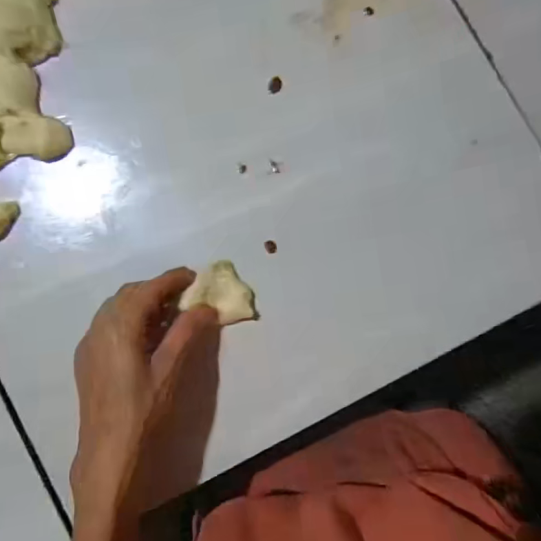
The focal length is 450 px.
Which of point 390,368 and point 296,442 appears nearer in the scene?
point 296,442

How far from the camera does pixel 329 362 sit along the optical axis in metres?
0.456

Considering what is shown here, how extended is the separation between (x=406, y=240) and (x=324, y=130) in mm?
134

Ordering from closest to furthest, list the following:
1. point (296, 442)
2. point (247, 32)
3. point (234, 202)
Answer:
1. point (296, 442)
2. point (247, 32)
3. point (234, 202)

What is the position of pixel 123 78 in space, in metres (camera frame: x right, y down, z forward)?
(-0.135, -0.176, 0.398)

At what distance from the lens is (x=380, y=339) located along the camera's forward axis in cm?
45.1

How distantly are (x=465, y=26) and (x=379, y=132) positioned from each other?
0.347 feet

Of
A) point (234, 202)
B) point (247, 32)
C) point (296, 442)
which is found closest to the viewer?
point (296, 442)

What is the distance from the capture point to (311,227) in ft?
1.544

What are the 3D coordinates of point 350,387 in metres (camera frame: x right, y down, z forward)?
(0.074, 0.111, 0.447)

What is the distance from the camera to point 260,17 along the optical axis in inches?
16.19

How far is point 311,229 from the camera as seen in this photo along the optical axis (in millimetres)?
471

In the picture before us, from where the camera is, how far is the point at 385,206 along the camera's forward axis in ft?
1.480

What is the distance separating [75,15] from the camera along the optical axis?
14.56 inches

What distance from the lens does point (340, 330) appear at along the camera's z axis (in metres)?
0.460

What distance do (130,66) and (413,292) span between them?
0.336m

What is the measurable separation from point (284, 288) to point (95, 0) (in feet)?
1.038

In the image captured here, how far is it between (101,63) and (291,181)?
0.686ft

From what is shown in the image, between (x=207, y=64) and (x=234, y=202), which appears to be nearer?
(x=207, y=64)

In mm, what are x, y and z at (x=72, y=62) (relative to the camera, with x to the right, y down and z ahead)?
(-174, -183, 377)

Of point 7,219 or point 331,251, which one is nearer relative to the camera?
point 7,219

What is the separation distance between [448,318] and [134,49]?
37.4 centimetres

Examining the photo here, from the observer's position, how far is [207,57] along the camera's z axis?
16.42 inches
